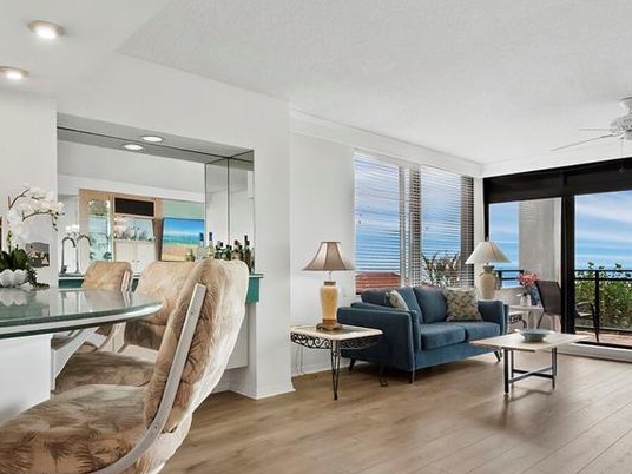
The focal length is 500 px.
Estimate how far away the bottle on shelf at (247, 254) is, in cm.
419.9
